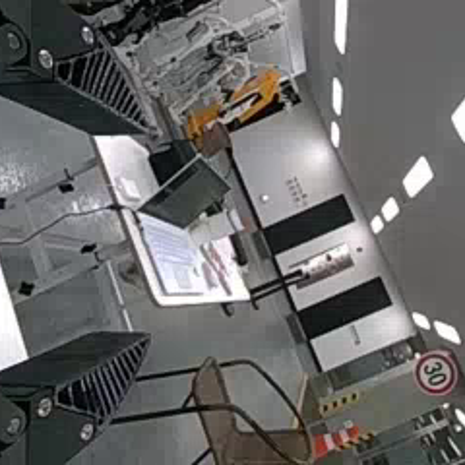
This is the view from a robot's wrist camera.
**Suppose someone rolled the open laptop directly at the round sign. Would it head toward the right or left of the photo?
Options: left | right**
right

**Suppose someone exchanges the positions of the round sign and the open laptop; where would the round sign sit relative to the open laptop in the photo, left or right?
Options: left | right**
left

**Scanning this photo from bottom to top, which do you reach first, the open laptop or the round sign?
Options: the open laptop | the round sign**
the round sign

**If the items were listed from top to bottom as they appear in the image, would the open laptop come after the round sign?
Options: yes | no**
no

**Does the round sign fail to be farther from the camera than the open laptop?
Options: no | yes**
no

